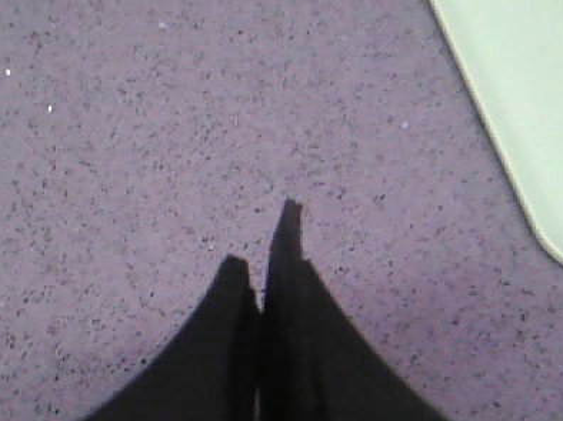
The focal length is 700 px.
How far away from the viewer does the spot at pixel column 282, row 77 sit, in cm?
40.8 cm
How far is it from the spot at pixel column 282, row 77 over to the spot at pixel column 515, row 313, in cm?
18.1 cm
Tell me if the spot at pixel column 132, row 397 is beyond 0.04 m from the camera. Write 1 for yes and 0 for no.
1
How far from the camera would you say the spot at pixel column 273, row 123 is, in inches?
15.5 in
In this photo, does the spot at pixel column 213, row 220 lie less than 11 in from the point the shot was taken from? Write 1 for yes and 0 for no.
0
